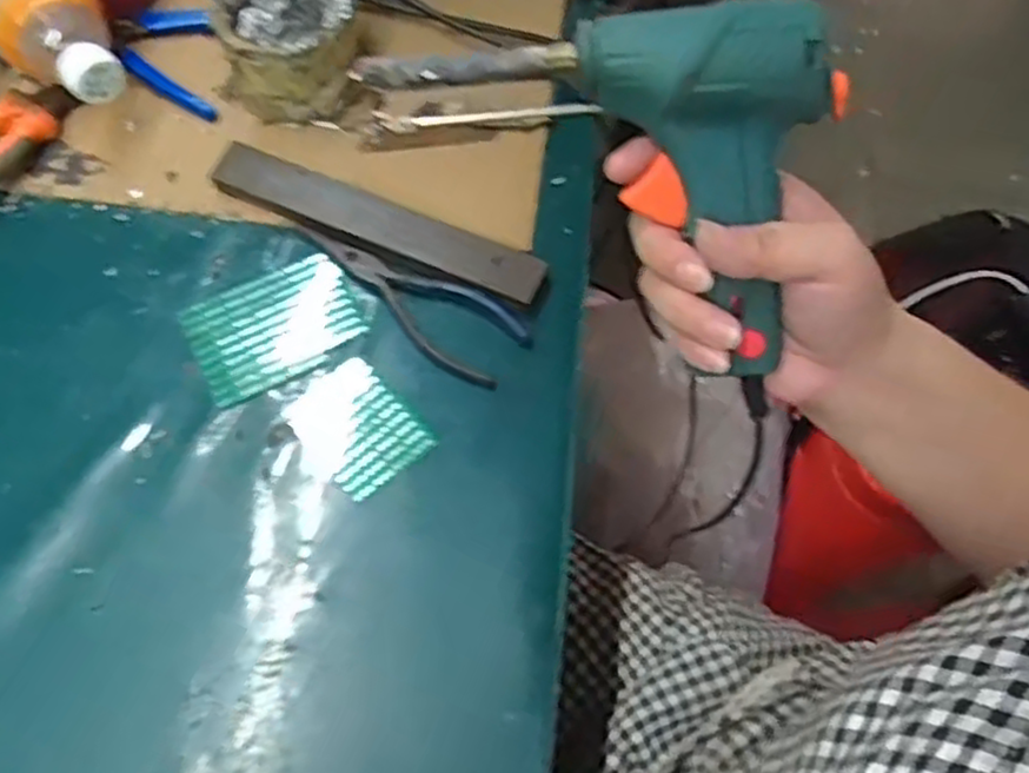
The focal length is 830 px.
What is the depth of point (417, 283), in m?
0.469
